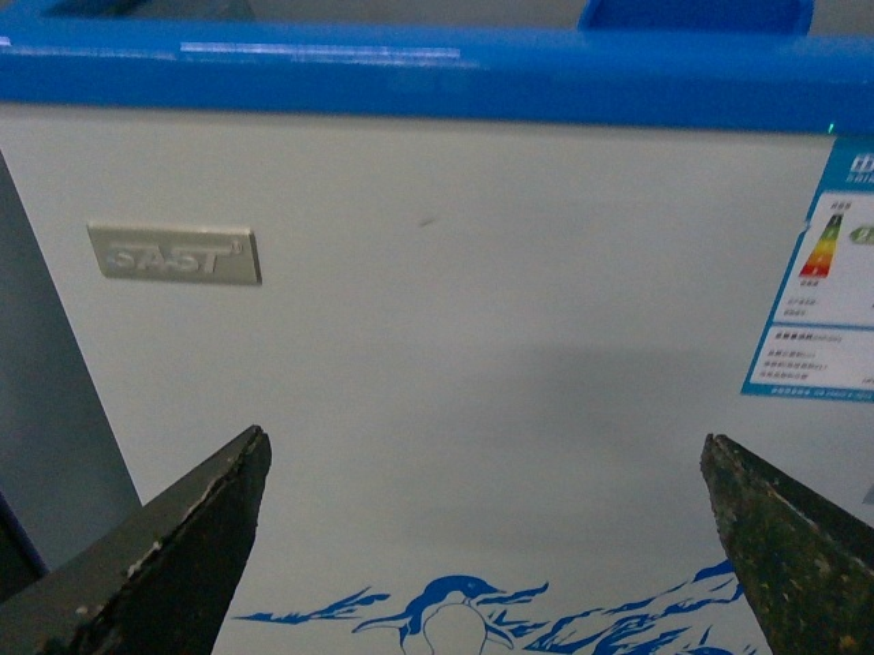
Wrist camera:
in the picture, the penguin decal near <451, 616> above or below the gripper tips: below
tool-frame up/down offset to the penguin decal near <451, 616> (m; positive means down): 0.26
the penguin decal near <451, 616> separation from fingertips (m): 0.29
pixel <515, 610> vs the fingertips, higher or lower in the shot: lower
